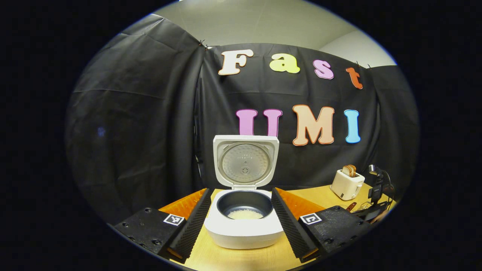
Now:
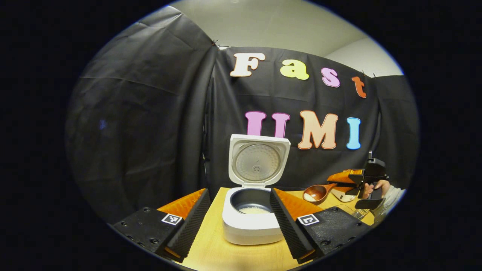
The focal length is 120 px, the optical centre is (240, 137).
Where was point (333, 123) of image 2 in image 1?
[329, 116]
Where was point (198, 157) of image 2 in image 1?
[190, 159]
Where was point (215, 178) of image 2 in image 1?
[209, 179]
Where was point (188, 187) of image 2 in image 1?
[183, 189]
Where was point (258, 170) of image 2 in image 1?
[246, 171]
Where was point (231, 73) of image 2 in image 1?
[219, 72]
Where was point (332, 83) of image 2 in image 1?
[326, 75]
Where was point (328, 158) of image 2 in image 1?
[327, 154]
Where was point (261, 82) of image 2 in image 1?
[250, 78]
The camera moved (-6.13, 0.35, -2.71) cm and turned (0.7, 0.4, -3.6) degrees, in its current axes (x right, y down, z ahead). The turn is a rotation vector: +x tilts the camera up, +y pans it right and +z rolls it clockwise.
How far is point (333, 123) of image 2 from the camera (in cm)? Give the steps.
Same point in image 1: (329, 116)
Lens distortion: too large to triangulate
Depth by eye: about 68.6 cm
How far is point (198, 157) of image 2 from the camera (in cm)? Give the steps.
Same point in image 1: (190, 159)
Lens distortion: too large to triangulate
Depth by eye: about 73.1 cm
